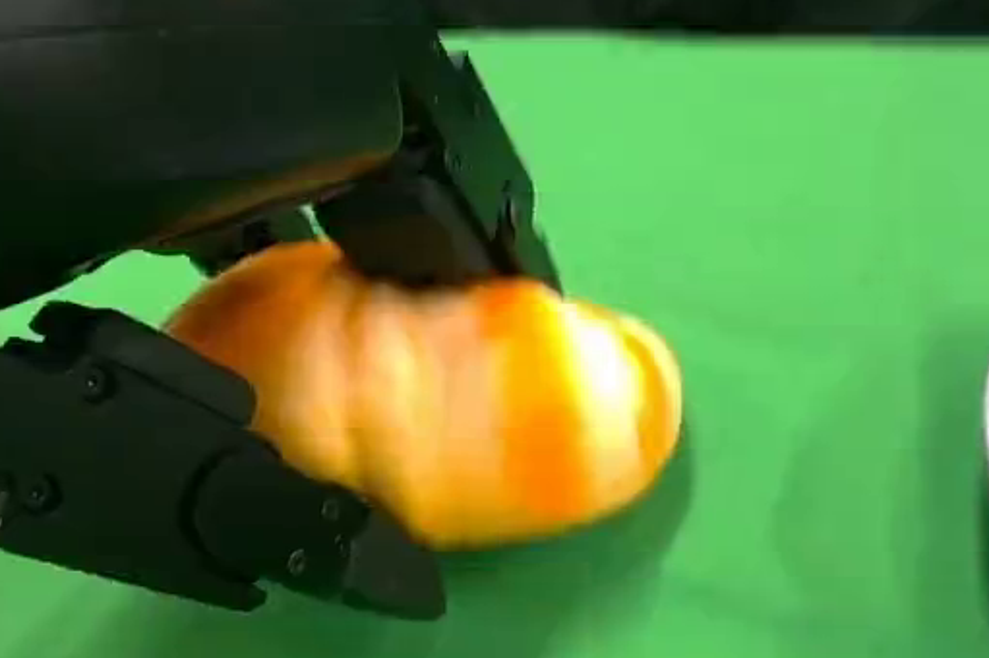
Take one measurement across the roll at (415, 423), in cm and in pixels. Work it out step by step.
Real span ≈ 3.8 cm
Edge pixels: (398, 519), (440, 289)
Apparent span = √((440 - 398)² + (519 - 289)²) = 234 px
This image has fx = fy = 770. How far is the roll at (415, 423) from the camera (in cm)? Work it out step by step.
Depth = focal length × real span / apparent span = 770 × 3.8 / 234 = 12.5 cm
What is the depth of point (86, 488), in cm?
8.4
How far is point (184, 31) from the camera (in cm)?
6.5
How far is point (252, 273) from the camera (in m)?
0.131
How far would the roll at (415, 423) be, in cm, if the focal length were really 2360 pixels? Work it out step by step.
Depth = focal length × real span / apparent span = 2360 × 3.8 / 234 = 38.3 cm
